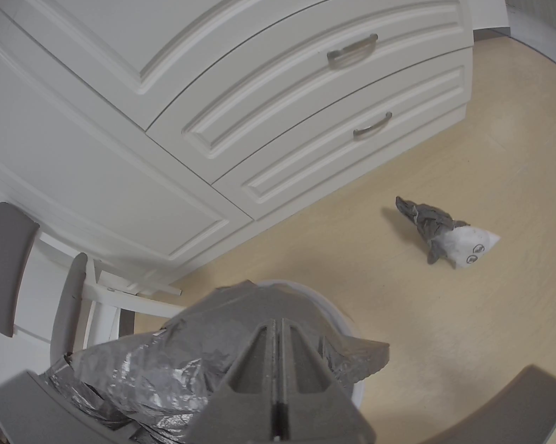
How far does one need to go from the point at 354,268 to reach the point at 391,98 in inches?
16.10

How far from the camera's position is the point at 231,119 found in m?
0.310

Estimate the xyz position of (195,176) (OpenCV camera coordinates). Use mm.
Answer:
(-185, -103, 382)

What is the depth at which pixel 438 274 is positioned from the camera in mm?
307

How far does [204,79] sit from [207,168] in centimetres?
18.1

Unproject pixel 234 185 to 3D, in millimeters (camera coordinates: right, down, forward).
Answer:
(-104, -89, 430)

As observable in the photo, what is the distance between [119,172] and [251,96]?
0.318 metres

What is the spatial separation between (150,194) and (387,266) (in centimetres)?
58.1

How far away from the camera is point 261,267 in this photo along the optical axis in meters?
0.556

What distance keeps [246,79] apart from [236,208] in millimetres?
314

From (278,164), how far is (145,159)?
291mm

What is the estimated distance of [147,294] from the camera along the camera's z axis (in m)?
0.806

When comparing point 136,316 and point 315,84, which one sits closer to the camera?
point 315,84

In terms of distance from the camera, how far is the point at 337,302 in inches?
15.65

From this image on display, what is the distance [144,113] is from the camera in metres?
0.250

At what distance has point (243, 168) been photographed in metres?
0.402

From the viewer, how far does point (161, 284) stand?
62.9 cm

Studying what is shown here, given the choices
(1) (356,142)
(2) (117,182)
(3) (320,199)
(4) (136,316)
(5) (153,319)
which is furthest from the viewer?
(4) (136,316)

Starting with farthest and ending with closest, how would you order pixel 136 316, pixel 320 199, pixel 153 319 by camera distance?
pixel 136 316 → pixel 153 319 → pixel 320 199

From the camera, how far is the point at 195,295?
648 mm

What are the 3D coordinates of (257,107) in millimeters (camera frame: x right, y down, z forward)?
(-37, -212, 304)

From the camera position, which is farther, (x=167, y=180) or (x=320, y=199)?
(x=320, y=199)
